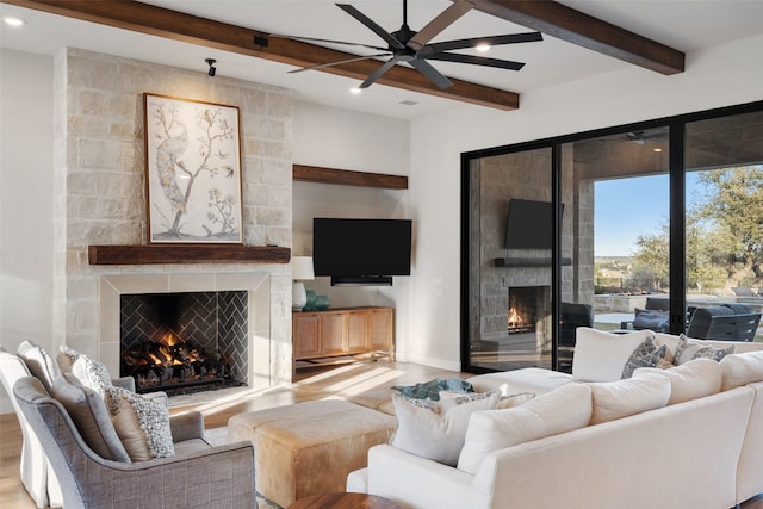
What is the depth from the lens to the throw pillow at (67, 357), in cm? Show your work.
Opposite edges: (75, 350), (61, 371)
Real span across the view ≈ 12.5 cm
Apparent span = √((75 - 61)² + (371 - 350)²) = 25 px
Focal length ≈ 630 px
Distance = focal length · real span / apparent span = 630 · 12.5 / 25 = 315.0 cm
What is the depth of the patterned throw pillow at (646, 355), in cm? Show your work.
Opposite edges: (621, 378), (655, 344)
Real span across the view ≈ 30.4 cm
Apparent span = √((655 - 621)² + (378 - 344)²) = 48 px
Distance = focal length · real span / apparent span = 630 · 30.4 / 48 = 399.0 cm
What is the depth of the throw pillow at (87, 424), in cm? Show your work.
Opposite edges: (61, 377), (123, 462)
Real span across the view ≈ 38.0 cm
Apparent span = √((123 - 61)² + (462 - 377)²) = 105 px
Distance = focal length · real span / apparent span = 630 · 38.0 / 105 = 228.0 cm
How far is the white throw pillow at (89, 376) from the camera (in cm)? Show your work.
Opposite edges: (73, 362), (111, 386)
Real span across the view ≈ 19.8 cm
Apparent span = √((111 - 73)² + (386 - 362)²) = 45 px
Distance = focal length · real span / apparent span = 630 · 19.8 / 45 = 277.2 cm
